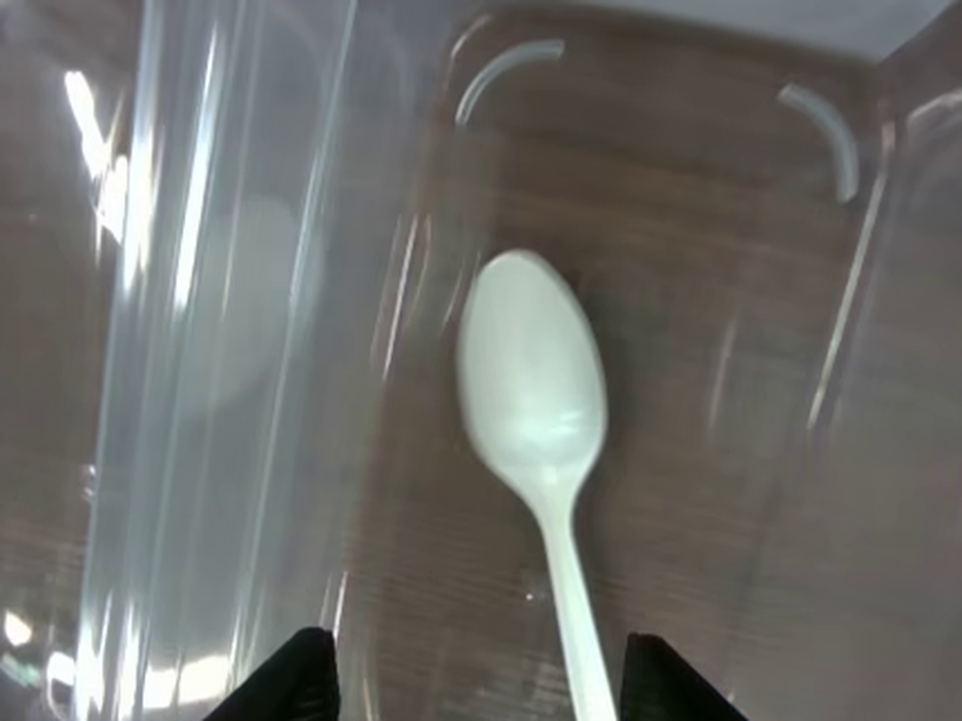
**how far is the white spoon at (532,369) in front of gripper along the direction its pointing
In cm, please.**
10.3

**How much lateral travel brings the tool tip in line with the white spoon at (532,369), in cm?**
1.4 to the right

